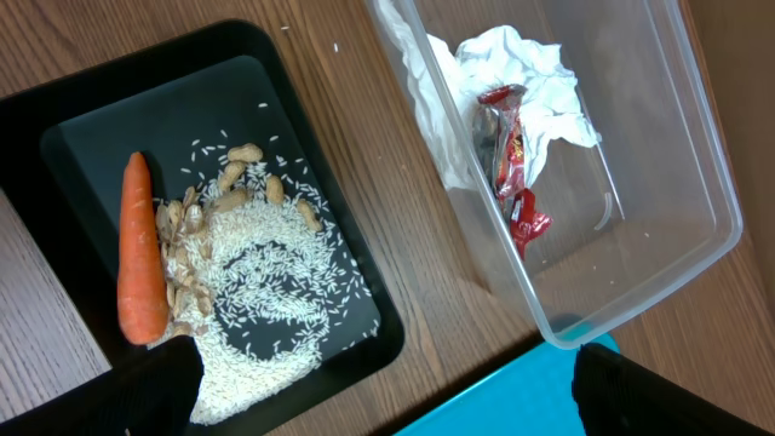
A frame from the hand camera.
- end effector lateral offset to the carrot at (143, 310): left: 169 mm
- fingers to the black tray at (65, 212) forward along the gripper's axis: 177 mm
- side shift to align with the black tray at (65, 212): left: 227 mm
